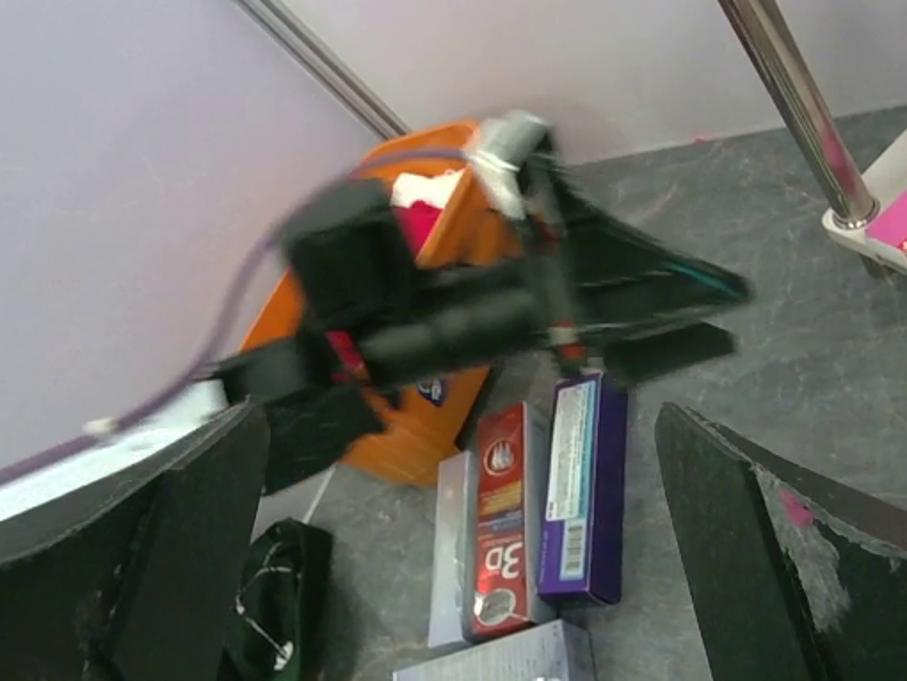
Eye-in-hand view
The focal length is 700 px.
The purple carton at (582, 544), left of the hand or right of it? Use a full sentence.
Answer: To grasp the purple carton at (582, 544), the jaws have to slide right.
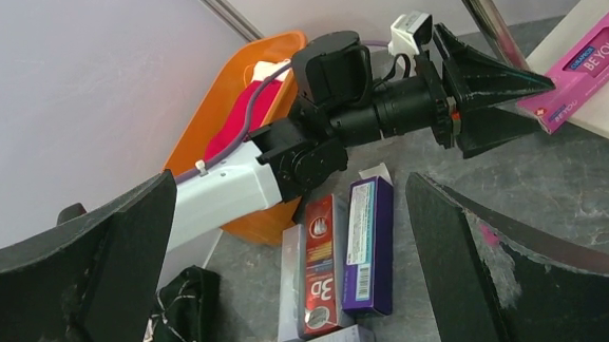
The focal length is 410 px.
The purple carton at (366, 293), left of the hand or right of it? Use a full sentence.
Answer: To grasp the purple carton at (366, 293), the jaws have to slide right.
